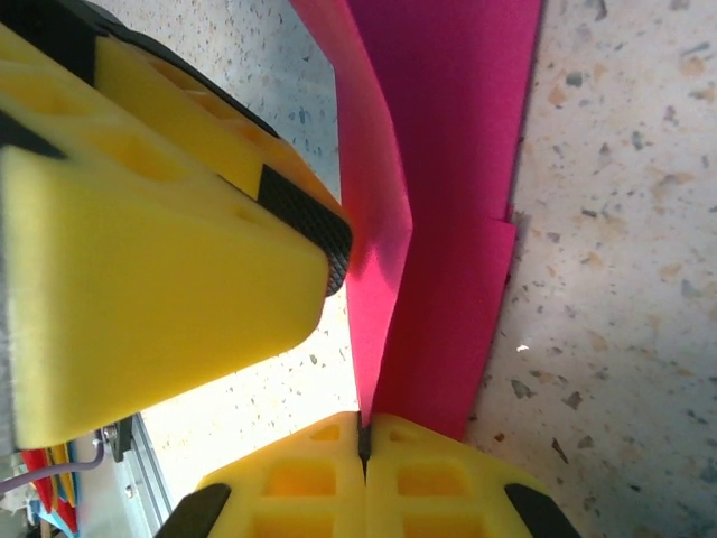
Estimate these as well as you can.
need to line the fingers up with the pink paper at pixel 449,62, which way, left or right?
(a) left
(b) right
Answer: (b) right
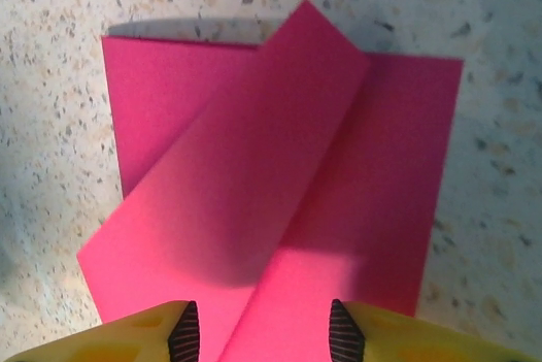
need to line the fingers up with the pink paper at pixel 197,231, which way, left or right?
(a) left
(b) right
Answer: (a) left
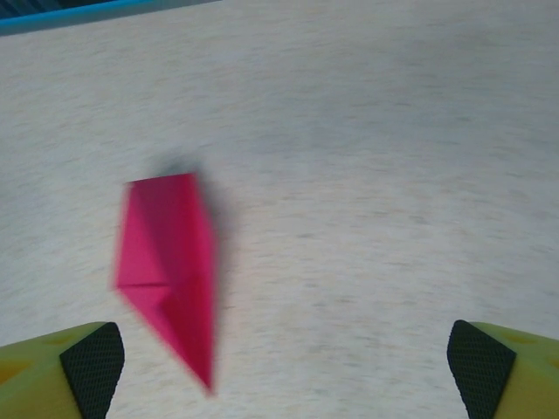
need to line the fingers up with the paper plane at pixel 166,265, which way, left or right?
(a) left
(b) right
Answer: (a) left
